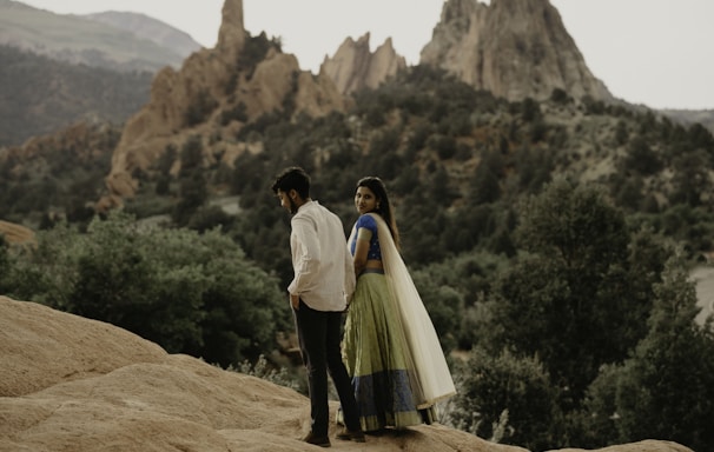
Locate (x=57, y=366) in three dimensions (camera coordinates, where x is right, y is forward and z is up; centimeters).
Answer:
(-230, 602, -108)

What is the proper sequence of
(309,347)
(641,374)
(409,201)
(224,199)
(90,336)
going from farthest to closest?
(224,199) → (409,201) → (641,374) → (90,336) → (309,347)

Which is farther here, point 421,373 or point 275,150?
point 275,150

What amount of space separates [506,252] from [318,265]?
136ft

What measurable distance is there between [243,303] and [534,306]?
8743mm

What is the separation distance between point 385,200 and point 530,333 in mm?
18593

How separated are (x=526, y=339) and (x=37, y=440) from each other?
68.3 feet

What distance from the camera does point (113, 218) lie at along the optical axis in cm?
2253

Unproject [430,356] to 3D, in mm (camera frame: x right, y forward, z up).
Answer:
(571, 6086, -1009)

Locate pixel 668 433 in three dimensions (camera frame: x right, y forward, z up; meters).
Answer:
(7.05, 17.77, -4.71)

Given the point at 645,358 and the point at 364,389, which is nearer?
the point at 364,389

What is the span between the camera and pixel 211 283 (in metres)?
22.5

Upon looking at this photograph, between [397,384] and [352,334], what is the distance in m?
0.51

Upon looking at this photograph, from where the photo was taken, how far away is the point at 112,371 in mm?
6160

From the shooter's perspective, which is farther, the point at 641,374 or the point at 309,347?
the point at 641,374

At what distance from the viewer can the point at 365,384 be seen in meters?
5.87

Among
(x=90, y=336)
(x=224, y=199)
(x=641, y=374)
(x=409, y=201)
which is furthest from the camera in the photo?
(x=224, y=199)

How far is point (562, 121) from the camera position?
64.2 metres

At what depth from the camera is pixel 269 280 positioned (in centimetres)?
2703

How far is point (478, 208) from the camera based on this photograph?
51.6m

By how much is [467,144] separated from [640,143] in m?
15.0

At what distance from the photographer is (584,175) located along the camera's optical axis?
53094 mm

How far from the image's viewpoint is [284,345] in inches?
1097
